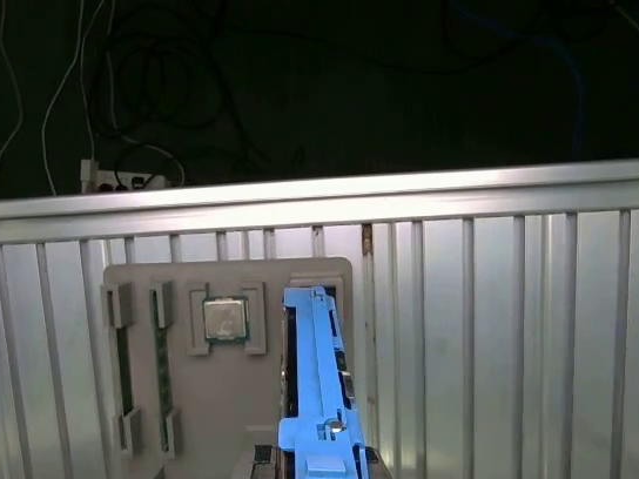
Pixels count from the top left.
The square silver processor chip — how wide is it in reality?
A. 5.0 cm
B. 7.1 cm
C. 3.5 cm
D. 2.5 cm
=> C
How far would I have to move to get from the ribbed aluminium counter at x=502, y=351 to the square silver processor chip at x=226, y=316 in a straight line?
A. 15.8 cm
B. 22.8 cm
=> B
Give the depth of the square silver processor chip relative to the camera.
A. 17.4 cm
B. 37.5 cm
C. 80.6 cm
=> B
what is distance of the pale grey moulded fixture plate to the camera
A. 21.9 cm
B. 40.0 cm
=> B
